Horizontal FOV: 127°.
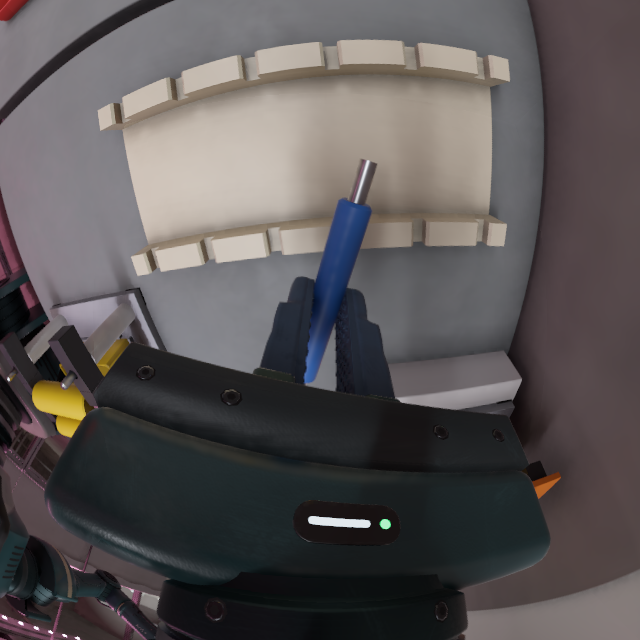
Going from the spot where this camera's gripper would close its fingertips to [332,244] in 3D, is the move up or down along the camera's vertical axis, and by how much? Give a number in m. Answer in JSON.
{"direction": "up", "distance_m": 0.022}

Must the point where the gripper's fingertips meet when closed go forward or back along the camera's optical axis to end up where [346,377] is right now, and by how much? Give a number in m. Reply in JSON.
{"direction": "back", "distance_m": 0.052}

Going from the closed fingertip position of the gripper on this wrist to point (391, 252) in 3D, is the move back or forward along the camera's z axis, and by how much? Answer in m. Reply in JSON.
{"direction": "forward", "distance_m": 0.079}

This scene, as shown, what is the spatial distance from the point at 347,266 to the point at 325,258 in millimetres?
11

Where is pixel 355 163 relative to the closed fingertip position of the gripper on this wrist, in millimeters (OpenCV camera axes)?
(23, -104, 37)

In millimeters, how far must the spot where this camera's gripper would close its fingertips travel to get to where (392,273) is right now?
111

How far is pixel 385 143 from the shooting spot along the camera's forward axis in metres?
0.180

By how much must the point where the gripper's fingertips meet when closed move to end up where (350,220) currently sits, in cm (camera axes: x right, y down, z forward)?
(1.0, -3.1, -3.5)

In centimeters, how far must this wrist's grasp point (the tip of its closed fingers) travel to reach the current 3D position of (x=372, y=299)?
11.3

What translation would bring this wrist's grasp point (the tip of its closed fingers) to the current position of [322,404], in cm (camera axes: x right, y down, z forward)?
(-0.2, 3.0, -8.9)

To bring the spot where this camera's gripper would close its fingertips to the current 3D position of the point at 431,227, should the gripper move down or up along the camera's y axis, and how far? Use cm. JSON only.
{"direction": "up", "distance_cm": 5.4}

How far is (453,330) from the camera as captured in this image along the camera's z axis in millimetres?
273

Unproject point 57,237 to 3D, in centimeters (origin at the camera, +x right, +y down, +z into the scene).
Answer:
(-29.3, -9.2, 21.8)

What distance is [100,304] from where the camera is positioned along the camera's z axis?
0.252 meters

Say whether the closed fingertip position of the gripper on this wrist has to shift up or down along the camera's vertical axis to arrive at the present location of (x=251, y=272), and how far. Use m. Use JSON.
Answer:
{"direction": "up", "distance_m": 0.030}

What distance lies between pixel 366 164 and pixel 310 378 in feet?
0.392

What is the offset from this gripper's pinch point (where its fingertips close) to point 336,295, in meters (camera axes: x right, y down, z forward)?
(0.005, -0.001, -0.015)

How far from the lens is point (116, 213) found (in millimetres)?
210

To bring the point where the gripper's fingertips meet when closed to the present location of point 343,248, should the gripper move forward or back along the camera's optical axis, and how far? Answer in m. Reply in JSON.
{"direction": "back", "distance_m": 0.028}
